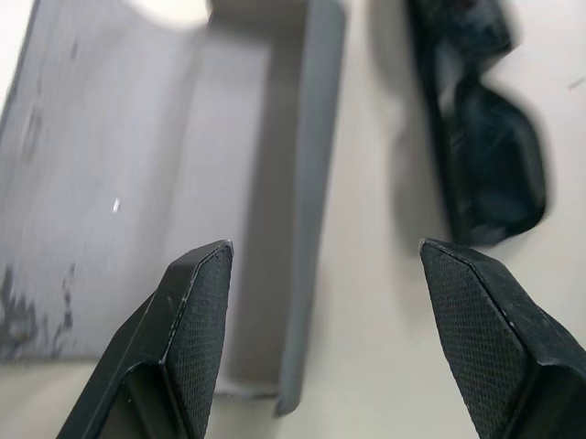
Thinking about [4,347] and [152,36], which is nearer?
[4,347]

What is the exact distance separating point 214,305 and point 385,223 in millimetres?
77

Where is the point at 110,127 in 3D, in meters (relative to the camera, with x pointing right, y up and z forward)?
(-0.072, 0.038, 0.142)

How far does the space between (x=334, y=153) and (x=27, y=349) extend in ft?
0.434

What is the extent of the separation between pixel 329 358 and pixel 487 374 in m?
0.061

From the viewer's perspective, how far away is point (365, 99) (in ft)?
0.487

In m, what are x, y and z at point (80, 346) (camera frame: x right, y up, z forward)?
(-0.074, -0.043, 0.124)

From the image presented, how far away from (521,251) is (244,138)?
0.113 m

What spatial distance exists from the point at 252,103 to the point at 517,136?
10.7cm

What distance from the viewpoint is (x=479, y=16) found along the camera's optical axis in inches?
6.09

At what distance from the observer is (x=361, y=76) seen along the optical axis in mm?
151

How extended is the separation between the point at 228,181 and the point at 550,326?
0.108 m

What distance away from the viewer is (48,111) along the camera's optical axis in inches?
5.59

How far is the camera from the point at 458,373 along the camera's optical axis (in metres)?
0.080

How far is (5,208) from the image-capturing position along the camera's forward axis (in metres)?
0.133

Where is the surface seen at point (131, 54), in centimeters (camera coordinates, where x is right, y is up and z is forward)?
(-6.8, 7.1, 15.0)

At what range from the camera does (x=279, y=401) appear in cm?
11.5

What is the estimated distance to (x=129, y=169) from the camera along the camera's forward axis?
0.449ft

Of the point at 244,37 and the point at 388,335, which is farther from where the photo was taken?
the point at 244,37

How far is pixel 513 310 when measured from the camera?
0.212 ft
